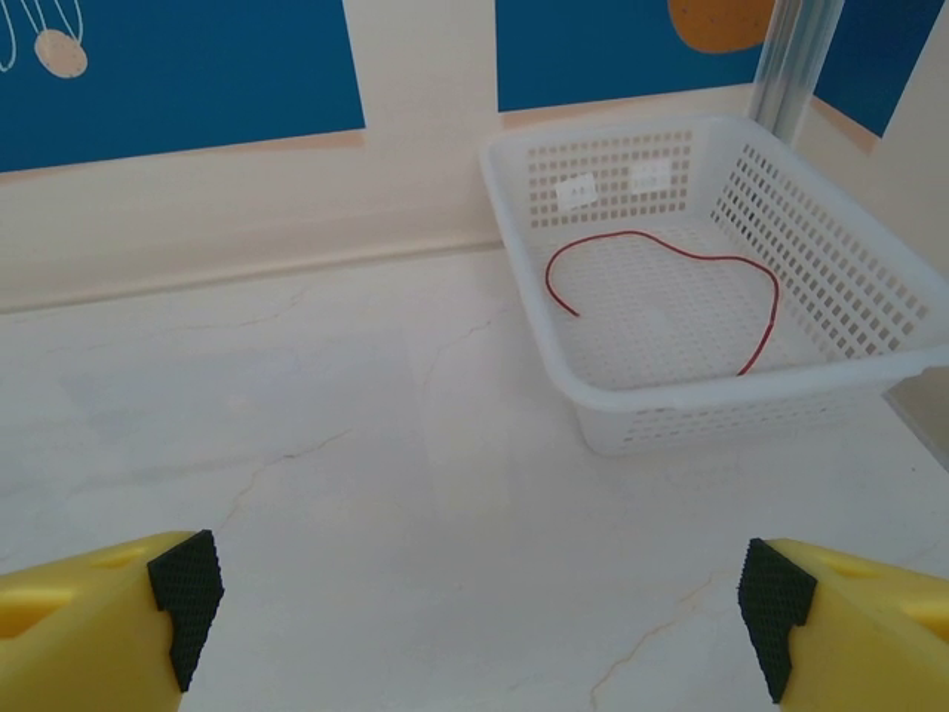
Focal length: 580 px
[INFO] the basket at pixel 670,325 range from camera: 49.6 cm
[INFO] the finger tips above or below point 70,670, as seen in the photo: Above
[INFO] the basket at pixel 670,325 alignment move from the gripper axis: Right 16.5 cm and down 12.7 cm
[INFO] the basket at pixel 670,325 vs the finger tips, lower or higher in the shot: Higher
